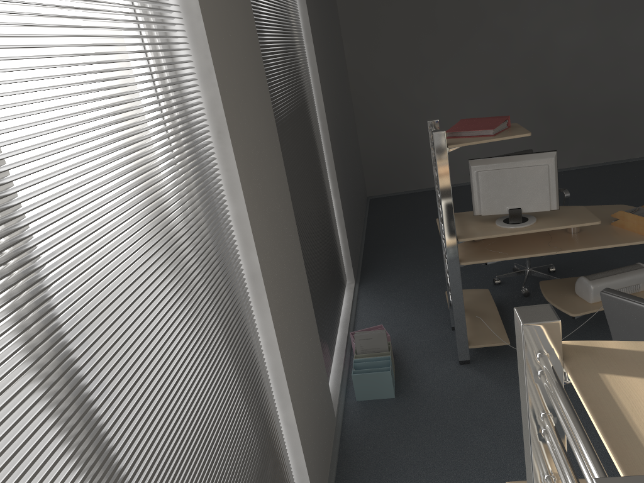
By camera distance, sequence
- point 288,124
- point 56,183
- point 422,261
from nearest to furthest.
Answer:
1. point 56,183
2. point 288,124
3. point 422,261

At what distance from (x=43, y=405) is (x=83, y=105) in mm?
803

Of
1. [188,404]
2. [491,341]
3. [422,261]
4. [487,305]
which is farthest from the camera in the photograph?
[422,261]

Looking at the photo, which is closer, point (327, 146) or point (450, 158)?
point (327, 146)

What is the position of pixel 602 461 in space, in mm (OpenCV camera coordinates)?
(1374, 1078, 2734)

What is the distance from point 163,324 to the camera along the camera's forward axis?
4.77ft

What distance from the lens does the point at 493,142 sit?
25.1 feet

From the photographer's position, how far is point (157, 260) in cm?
146

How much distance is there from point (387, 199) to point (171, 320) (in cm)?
659

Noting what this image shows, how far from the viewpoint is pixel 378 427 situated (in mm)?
3271

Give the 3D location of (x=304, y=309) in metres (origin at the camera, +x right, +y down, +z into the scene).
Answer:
(-0.09, 0.35, 2.89)

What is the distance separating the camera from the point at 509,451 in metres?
2.90

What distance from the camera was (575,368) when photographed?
1.05 m

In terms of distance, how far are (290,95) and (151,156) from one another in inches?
88.5

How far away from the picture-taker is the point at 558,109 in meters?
7.42

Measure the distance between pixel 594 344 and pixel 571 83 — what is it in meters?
7.12

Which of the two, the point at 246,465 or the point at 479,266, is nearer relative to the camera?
the point at 246,465

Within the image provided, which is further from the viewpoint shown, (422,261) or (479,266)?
(422,261)

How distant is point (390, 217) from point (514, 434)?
14.0 ft

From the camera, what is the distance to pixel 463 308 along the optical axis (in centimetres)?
359

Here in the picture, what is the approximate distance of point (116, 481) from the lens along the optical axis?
115 centimetres

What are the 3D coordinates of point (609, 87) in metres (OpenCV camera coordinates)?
(3.74, -2.00, 7.26)

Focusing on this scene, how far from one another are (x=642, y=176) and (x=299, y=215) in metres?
5.32
